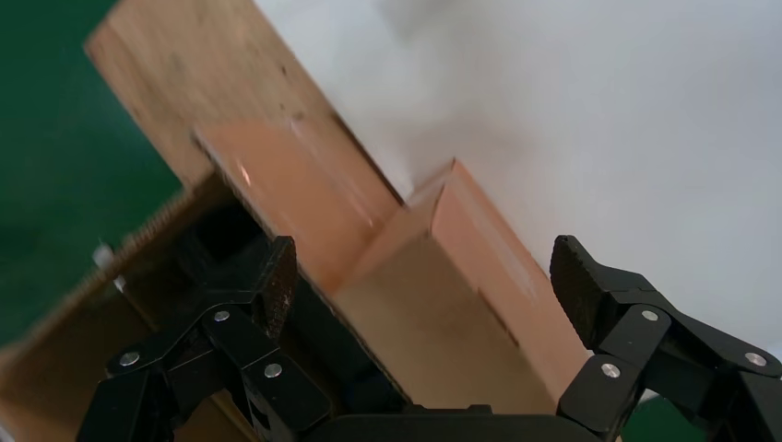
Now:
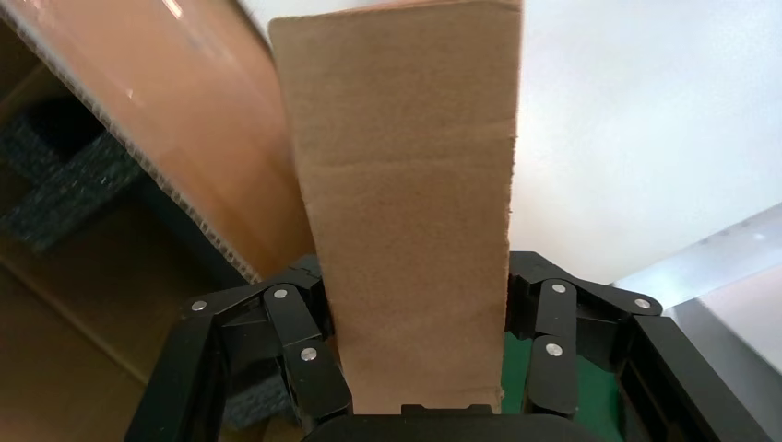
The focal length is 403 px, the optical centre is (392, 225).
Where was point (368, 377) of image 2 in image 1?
out of view
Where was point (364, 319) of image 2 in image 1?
hidden
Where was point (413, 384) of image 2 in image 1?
out of view
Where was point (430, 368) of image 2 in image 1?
out of view
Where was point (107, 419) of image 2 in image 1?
out of view
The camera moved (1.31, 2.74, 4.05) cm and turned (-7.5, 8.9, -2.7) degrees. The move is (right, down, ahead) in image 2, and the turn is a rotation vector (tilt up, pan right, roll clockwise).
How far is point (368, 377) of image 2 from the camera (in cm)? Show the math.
Same point in image 1: out of view, so can't triangulate
Estimated depth ≈ 13.9 cm
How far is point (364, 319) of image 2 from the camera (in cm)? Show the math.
Same point in image 1: hidden, so can't triangulate
Estimated depth ≈ 12.8 cm
